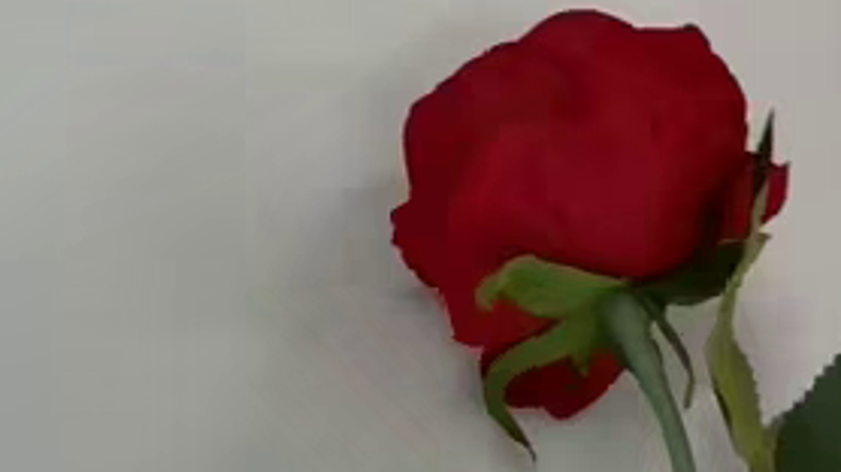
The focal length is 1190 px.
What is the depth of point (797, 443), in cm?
23.5
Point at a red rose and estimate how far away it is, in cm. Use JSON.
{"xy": [600, 143], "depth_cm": 24.2}
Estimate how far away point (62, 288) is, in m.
0.248
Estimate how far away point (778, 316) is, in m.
0.328
